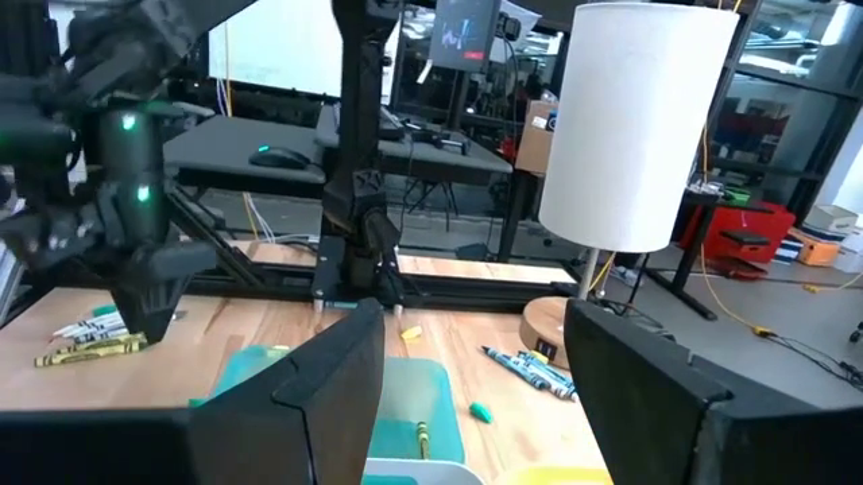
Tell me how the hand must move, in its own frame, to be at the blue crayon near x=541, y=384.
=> 105 millimeters right, 275 millimeters down, 319 millimeters forward
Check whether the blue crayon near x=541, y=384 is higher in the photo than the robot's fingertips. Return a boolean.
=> False
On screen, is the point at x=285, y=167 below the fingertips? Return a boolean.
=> False
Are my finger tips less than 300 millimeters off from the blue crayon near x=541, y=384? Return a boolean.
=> False
